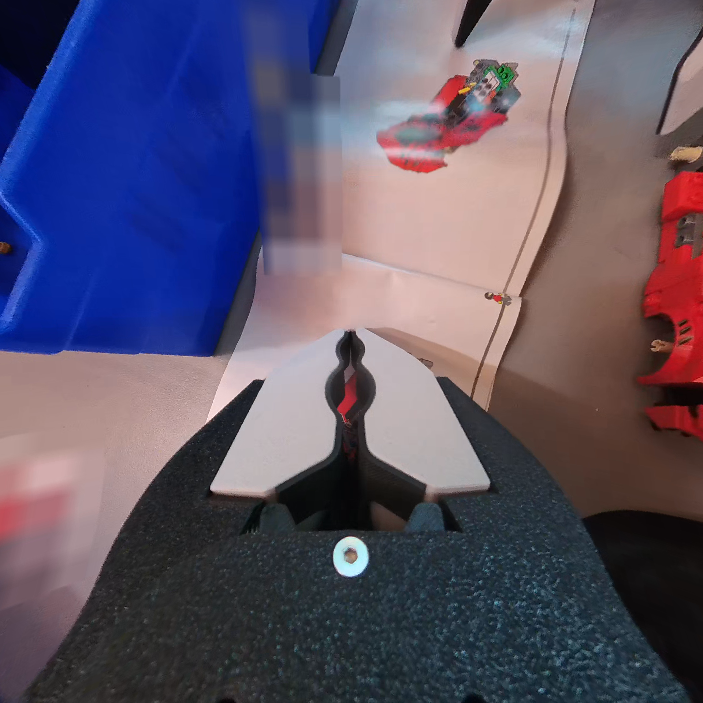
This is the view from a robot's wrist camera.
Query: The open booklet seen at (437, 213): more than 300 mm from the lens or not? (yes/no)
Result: No
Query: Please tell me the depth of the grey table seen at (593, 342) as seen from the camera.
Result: Around 133 mm
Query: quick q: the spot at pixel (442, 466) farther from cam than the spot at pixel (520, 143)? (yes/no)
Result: No
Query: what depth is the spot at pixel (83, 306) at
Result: Around 81 mm
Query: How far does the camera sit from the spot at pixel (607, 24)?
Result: Around 155 mm
